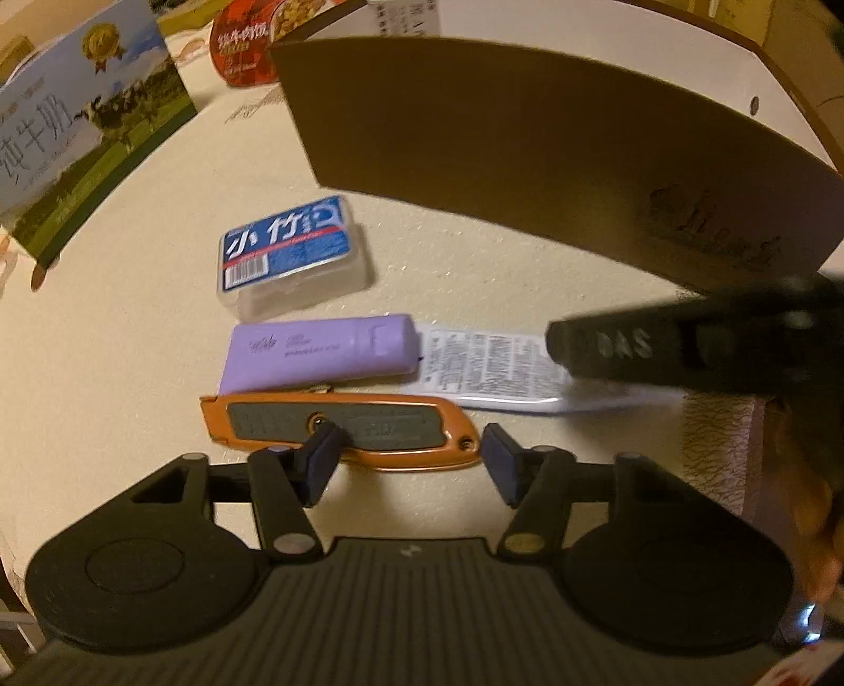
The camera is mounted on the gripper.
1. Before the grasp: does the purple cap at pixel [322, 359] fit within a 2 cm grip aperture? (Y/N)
N
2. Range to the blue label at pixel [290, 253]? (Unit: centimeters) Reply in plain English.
Looks like 20.3 cm.
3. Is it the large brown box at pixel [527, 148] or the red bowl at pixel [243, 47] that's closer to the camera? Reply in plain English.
Should be the large brown box.
